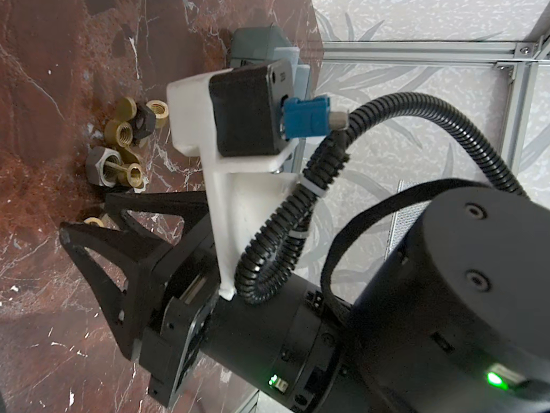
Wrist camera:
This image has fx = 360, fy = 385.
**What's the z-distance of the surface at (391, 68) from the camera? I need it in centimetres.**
Approx. 85.5 centimetres.

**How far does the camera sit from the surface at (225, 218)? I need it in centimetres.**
Approx. 15.0 centimetres.

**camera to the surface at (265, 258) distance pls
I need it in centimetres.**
Approx. 14.6 centimetres.

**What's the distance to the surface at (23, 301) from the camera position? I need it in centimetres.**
Approx. 18.2 centimetres.

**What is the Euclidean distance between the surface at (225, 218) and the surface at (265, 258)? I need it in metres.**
Approx. 0.022 metres.

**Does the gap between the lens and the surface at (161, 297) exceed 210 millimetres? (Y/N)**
N.

